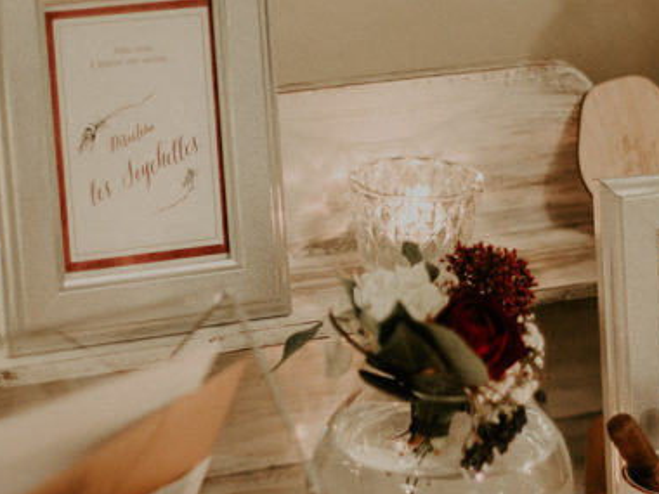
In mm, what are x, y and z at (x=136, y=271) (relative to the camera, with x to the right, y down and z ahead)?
(-139, 18, 1186)

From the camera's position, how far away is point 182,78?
1.20 meters

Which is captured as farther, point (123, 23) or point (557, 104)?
point (557, 104)

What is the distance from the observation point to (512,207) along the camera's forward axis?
139 cm

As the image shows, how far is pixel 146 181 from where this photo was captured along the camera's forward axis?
1.19 meters

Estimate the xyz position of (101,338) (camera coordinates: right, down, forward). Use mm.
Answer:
(-163, 66, 1175)

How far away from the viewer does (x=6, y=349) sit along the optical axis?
1167 millimetres

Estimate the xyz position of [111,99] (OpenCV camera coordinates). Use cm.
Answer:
(-15, -10, 118)

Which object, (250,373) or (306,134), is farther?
(306,134)

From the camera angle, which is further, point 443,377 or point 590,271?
point 590,271

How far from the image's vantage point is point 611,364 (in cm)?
124

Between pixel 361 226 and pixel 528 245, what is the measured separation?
0.53ft

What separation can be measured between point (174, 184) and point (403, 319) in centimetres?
22

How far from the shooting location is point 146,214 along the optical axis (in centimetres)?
119

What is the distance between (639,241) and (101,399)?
17.5 inches

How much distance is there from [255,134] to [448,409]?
257 millimetres

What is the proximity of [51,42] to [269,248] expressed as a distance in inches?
8.6

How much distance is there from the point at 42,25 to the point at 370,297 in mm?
298

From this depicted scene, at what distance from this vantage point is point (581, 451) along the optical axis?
1532mm

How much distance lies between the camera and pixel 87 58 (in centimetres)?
117

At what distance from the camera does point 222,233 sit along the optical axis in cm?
122
